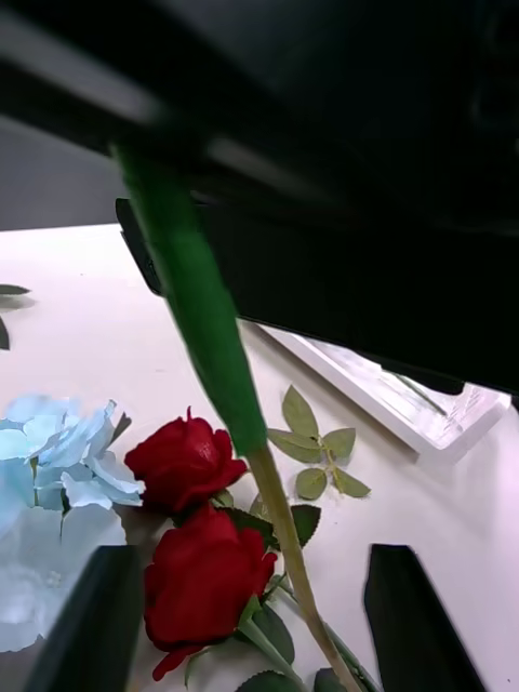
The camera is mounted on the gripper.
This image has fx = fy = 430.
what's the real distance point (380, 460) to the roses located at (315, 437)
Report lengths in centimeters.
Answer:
8.7 cm or so.
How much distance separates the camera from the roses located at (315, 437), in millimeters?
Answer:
Looks like 458 mm.
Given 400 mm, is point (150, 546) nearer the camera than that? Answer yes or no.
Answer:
Yes
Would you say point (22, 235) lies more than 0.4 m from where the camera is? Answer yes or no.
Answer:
Yes
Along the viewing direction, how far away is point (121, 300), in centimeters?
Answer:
Depth: 51.1 cm.
